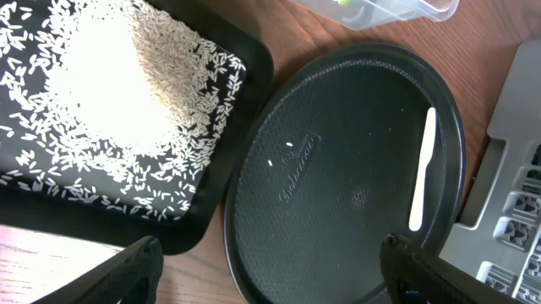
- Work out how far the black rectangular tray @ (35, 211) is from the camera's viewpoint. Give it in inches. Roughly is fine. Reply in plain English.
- Maybe 8 in.
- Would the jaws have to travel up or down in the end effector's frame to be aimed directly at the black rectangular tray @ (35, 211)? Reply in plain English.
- Shift down.
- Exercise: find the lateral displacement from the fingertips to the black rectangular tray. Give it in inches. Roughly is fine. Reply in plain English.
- 7 in left or so.
